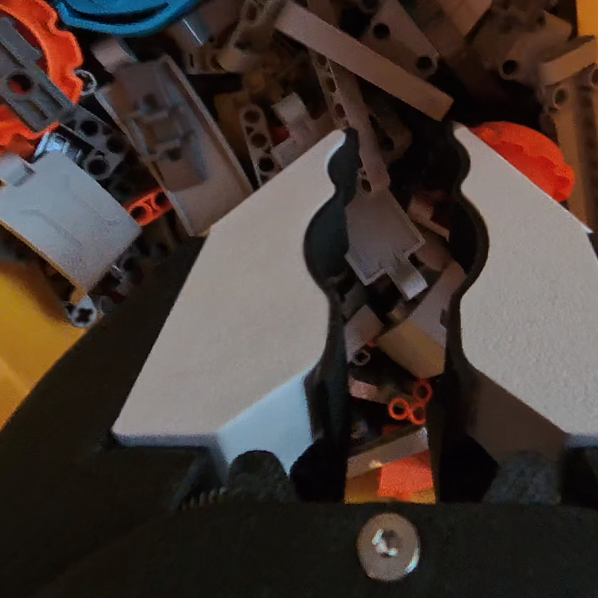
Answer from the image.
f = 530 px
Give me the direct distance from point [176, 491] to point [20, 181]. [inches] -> 4.5 inches
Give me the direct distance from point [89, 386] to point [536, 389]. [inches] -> 2.3 inches
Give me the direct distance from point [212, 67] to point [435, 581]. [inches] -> 5.7 inches
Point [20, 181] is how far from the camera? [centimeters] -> 15.2 centimeters
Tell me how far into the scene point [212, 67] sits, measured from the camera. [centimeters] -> 15.5 centimeters
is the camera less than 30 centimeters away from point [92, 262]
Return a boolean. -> true
